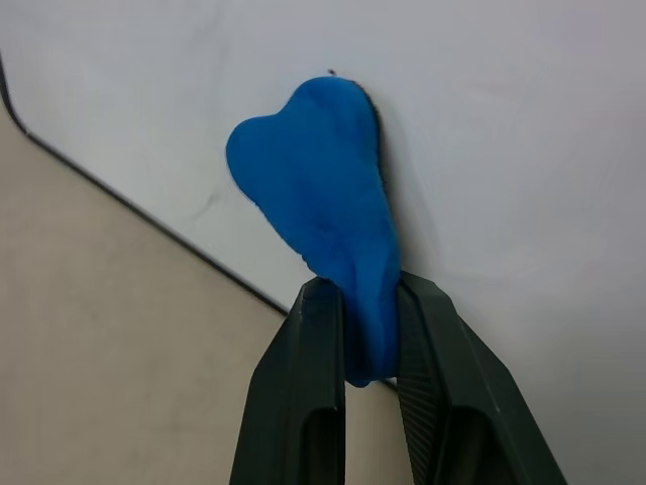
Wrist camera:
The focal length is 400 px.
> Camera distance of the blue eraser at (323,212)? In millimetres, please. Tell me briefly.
That's 88 mm.
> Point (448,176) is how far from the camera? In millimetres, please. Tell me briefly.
Approximately 93 mm.
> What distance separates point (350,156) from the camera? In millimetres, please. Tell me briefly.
Around 85 mm.
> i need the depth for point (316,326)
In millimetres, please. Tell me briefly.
Roughly 72 mm.
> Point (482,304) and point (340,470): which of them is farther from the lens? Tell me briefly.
My answer is point (482,304).
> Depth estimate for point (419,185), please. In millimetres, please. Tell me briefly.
Somewhere near 97 mm.
